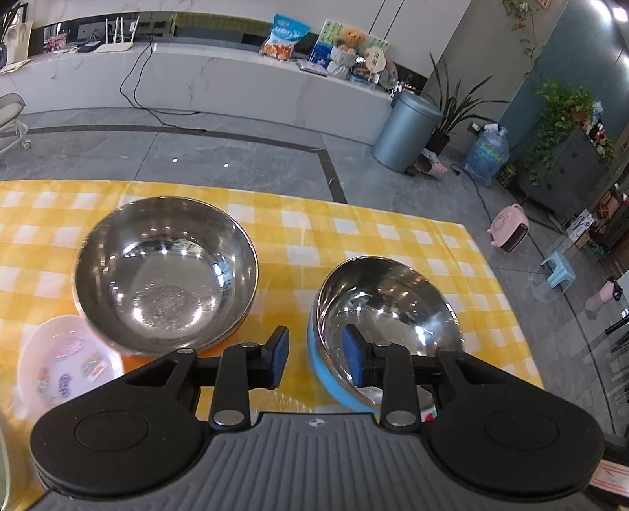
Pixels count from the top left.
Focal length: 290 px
Q1. what depth is the spot at pixel (500, 298) at
A1. 38.4 cm.

Q2. How far off is the spot at pixel (561, 220) from whoever took this picture?
A2. 230.2 cm.

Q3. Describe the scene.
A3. A black two-armed gripper reaches over a table with a yellow and white checked cloth, where two shiny bowls and a pale pink dish sit. Behind it is a grey tiled floor with a bin, plants, a large water bottle and a small blue stool. A white ledge along the back holds a snack bag, a teddy bear and other items.

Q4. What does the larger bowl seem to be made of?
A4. It seems to be made of shiny metal, probably stainless steel.

Q5. Which of the spot at pixel (418, 310) and the spot at (167, 275) is at the front, depth-wise?
A5. The spot at (167, 275).

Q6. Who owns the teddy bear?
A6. I can't tell from the photo who owns it.

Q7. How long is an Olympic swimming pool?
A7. 50 metres

Q8. Say the depth of the spot at pixel (561, 310).
A8. 124.3 cm.

